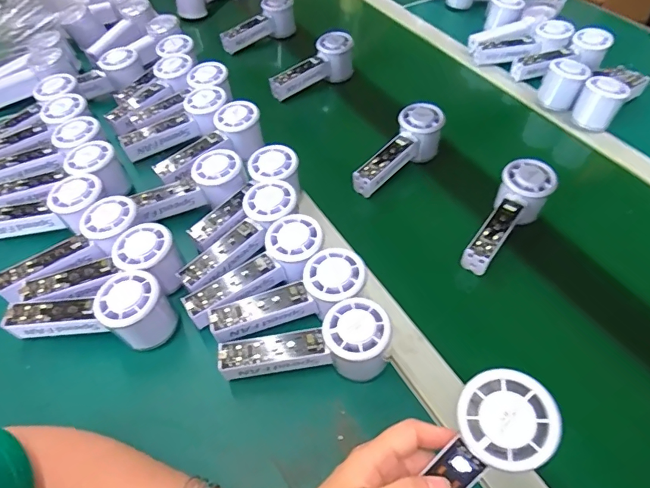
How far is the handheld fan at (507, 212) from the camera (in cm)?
51.5
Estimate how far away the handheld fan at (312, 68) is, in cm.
71.7
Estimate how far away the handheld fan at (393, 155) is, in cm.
59.5
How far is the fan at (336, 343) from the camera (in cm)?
39.3
